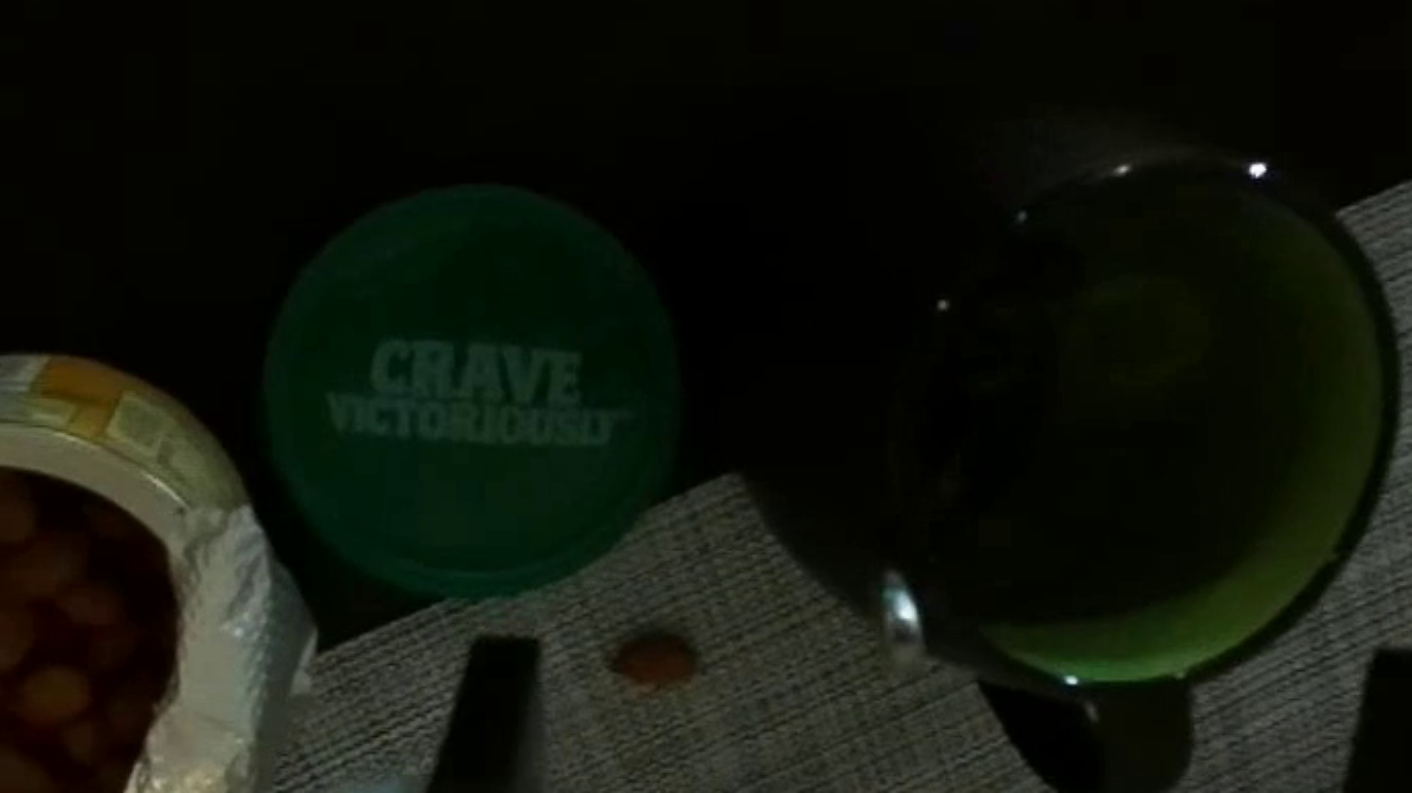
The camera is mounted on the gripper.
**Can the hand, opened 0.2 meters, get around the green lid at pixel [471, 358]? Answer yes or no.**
Yes

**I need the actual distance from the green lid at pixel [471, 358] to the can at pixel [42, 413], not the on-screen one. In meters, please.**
They're about 0.088 meters apart.

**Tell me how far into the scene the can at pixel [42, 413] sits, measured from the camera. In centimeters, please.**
I'd estimate 24.9 centimeters.

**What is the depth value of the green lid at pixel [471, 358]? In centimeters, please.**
30.7 centimeters or so.

